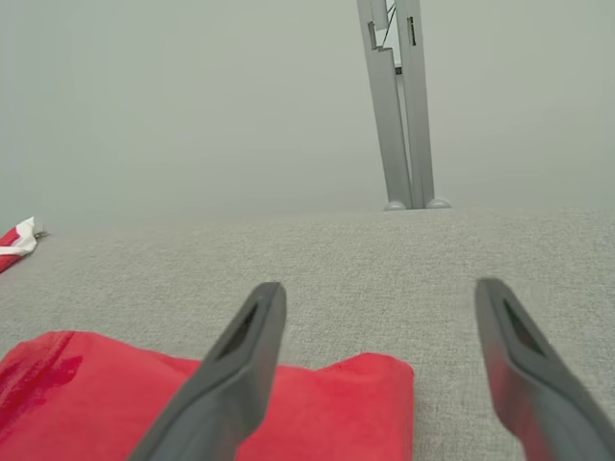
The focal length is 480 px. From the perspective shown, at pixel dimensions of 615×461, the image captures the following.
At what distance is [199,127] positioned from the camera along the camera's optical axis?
0.80 meters

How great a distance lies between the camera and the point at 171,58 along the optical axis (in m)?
0.75

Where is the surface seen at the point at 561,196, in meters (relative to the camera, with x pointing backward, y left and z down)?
(-0.654, -0.369, -0.049)

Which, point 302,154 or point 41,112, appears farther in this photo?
point 41,112

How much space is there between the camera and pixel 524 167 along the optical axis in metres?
0.65

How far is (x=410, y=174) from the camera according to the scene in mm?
719

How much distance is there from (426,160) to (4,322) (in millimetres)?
545

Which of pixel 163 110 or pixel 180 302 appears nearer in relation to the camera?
pixel 180 302

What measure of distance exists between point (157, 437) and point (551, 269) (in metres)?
0.29

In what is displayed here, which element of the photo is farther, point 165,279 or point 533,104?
point 533,104

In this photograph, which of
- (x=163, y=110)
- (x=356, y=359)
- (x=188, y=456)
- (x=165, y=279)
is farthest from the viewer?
(x=163, y=110)

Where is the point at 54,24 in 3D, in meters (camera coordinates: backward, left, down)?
(-0.793, 0.390, -0.319)

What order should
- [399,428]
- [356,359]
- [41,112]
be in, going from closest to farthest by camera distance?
[399,428]
[356,359]
[41,112]

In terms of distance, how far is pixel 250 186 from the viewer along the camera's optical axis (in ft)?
2.68

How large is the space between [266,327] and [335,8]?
2.070 feet

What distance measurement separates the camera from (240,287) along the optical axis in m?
0.36

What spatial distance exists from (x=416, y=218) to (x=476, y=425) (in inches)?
9.05

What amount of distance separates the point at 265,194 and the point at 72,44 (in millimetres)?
376

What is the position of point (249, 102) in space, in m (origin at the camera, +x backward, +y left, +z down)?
(-0.746, 0.085, -0.193)

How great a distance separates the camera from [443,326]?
27.0 cm

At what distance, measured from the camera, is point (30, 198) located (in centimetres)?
100.2

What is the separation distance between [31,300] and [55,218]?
0.65 m

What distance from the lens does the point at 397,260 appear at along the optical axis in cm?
34.9
